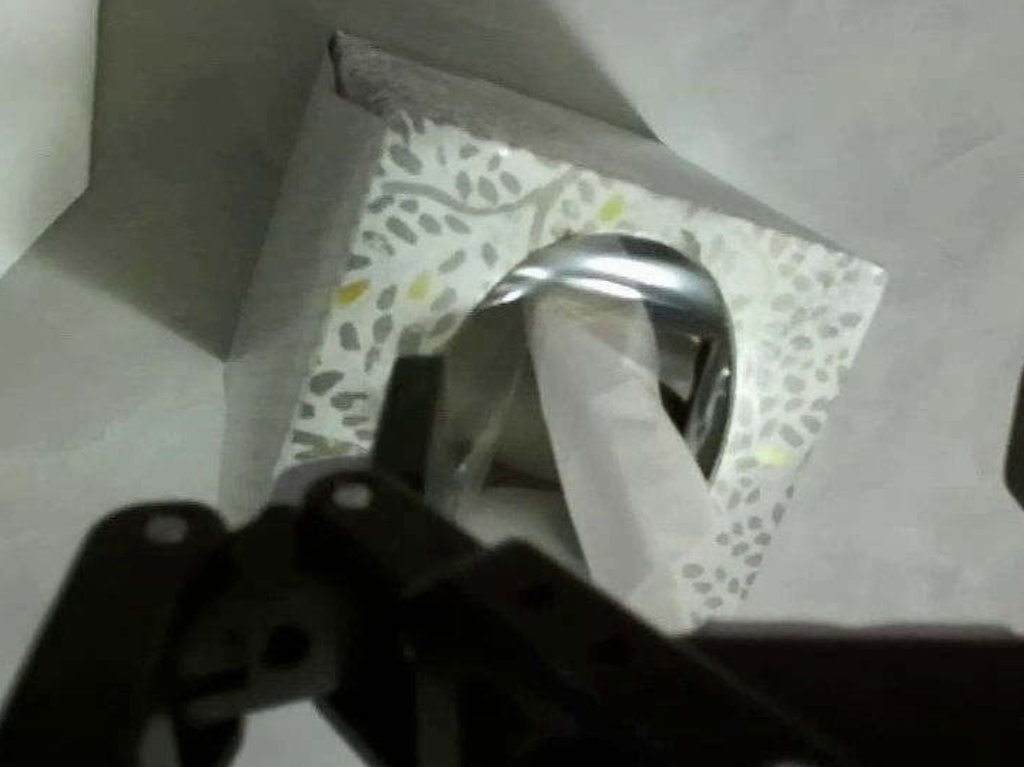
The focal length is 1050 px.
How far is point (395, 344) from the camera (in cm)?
19.4
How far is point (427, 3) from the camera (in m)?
0.305
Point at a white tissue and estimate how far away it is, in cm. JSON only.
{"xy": [638, 491], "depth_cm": 16.9}
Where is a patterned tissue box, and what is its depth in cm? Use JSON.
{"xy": [448, 174], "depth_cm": 18.8}
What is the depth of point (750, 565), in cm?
23.6
